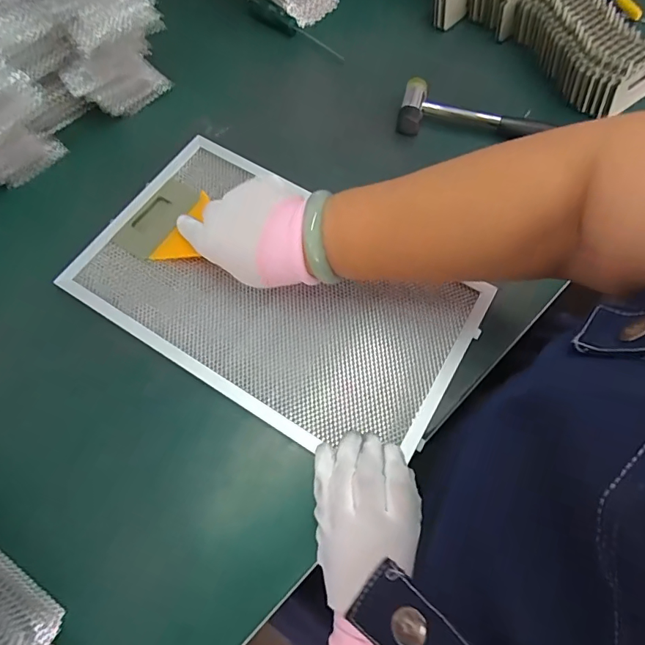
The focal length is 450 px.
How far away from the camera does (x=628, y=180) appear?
8.99 inches

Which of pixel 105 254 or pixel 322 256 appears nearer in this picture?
pixel 322 256

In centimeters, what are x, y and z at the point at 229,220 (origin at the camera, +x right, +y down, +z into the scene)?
(-7.9, -8.6, 38.1)

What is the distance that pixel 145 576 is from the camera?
338mm

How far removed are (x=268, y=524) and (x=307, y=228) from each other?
22.9 cm

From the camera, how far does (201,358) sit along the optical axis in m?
0.38

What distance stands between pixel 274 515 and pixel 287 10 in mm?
549

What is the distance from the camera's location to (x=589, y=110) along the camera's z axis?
1.588 feet

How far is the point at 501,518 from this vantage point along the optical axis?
8.91 inches

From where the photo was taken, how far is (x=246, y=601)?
32.5 centimetres

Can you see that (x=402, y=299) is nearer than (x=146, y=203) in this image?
Yes

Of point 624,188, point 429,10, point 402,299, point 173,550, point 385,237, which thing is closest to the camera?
point 624,188

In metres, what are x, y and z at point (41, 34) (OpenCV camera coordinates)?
(-0.247, -0.253, 0.399)

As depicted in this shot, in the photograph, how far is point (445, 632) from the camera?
0.18 m

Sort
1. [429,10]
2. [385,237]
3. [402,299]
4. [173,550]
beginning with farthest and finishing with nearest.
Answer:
1. [429,10]
2. [402,299]
3. [173,550]
4. [385,237]

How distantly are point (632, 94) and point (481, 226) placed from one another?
13.82 inches

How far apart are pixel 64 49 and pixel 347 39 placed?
305 millimetres

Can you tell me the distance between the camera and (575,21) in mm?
475

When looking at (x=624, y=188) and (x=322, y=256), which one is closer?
(x=624, y=188)

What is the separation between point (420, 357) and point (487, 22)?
42.3 cm

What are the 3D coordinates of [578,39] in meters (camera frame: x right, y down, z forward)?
(0.265, -0.293, 0.469)

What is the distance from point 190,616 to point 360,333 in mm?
248

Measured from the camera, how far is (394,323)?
0.40m
